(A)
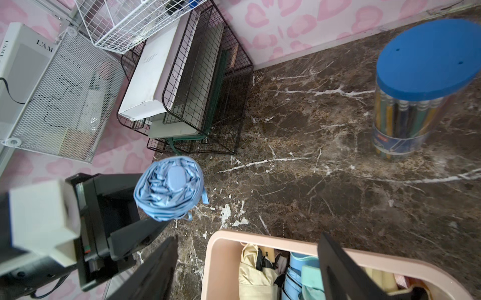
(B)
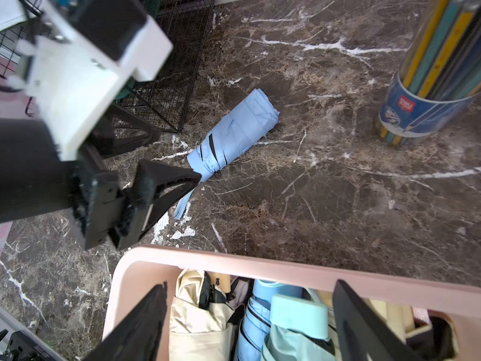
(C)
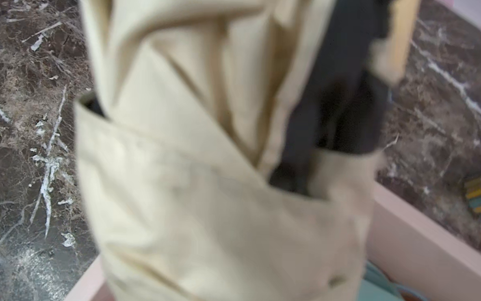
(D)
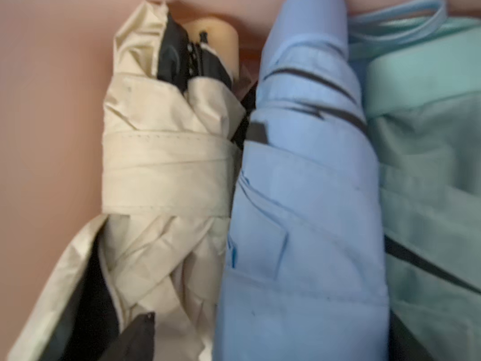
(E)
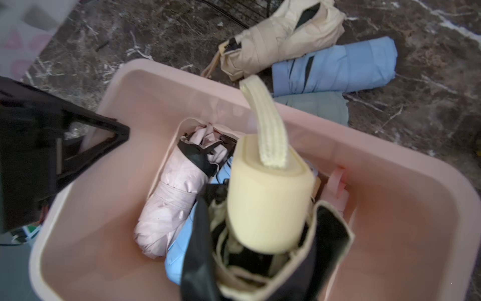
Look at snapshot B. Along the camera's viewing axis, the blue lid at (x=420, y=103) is 18.2 centimetres out.
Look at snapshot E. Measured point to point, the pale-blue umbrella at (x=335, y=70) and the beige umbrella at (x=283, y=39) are 8.2 centimetres apart.
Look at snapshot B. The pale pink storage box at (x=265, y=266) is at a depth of 14.6 centimetres.
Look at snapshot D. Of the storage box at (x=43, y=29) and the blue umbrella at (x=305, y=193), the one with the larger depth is the storage box.
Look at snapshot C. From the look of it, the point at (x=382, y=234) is 20.2 centimetres from the camera.
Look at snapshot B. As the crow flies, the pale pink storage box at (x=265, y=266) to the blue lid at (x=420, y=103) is 19.3 centimetres.
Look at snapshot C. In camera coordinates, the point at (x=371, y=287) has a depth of 21.2 centimetres.
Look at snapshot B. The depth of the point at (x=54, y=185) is 12.1 centimetres.
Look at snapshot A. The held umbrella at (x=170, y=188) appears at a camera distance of 14.5 centimetres.
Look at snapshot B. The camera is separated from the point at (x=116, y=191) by 12.8 centimetres.
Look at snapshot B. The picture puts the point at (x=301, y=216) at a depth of 28.3 centimetres.
